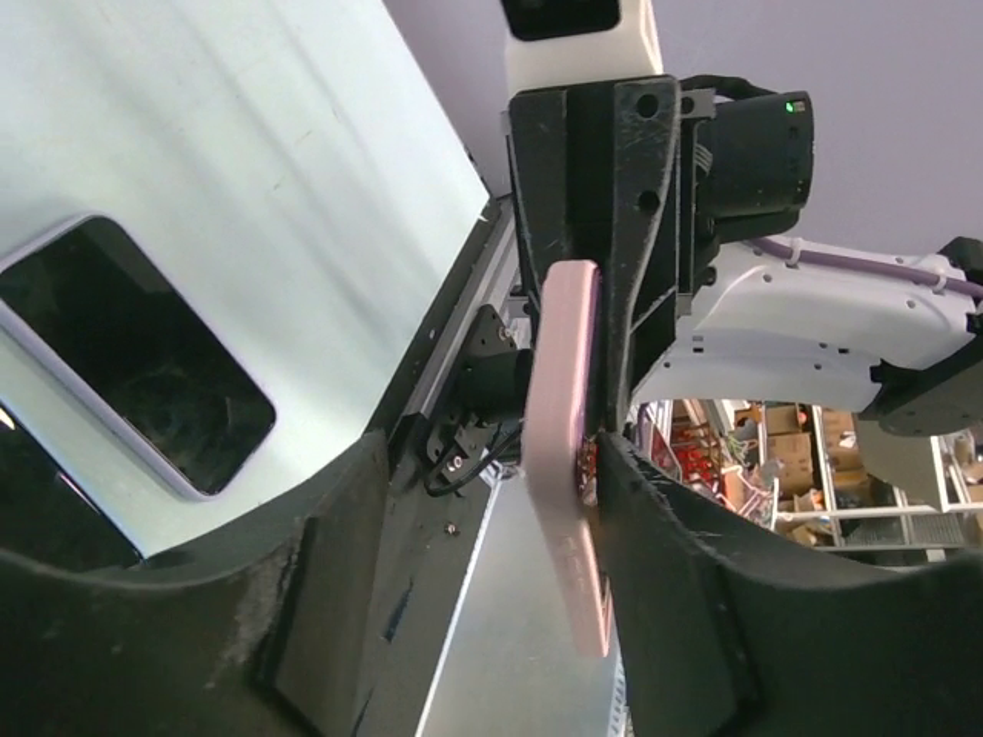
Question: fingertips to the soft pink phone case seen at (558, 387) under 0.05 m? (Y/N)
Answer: Y

